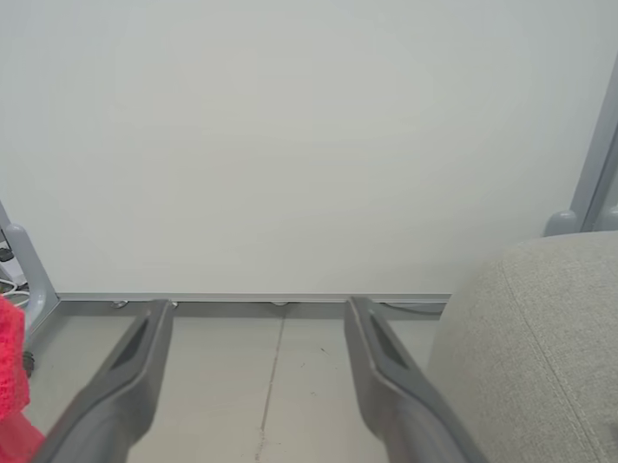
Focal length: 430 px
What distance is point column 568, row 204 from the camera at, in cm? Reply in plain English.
In this image, the depth of point column 568, row 204 is roughly 70.3cm.
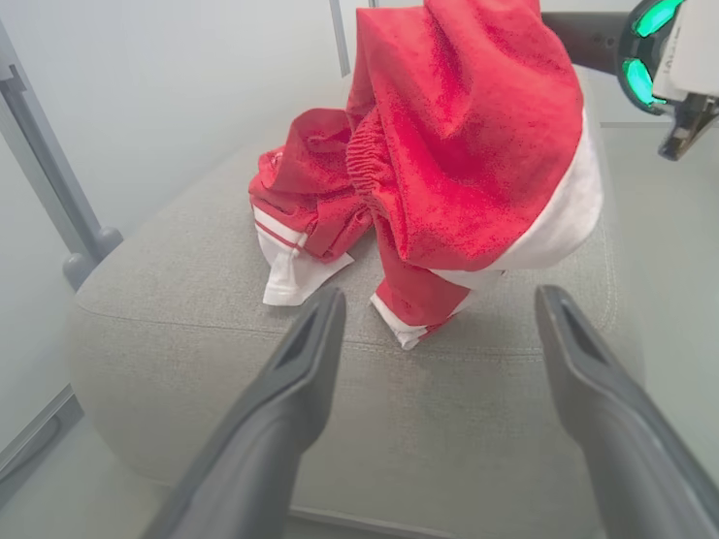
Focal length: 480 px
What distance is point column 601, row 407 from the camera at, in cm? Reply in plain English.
In this image, the depth of point column 601, row 407 is roughly 6.8cm.
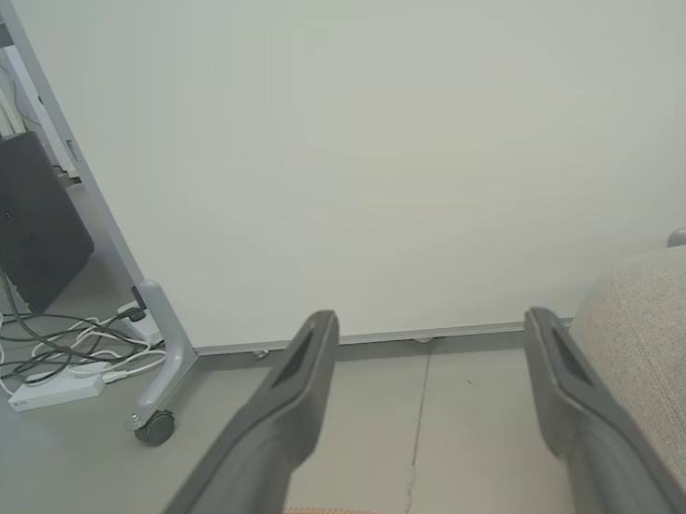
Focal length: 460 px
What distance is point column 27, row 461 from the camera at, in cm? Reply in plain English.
In this image, the depth of point column 27, row 461 is roughly 92.8cm.
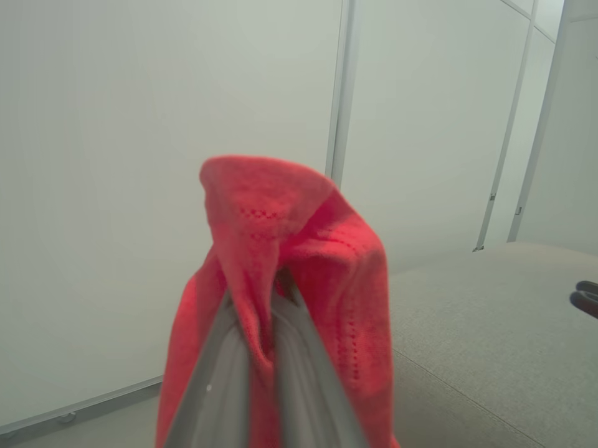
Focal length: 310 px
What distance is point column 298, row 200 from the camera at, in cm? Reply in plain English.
In this image, the depth of point column 298, row 200 is roughly 8.5cm.
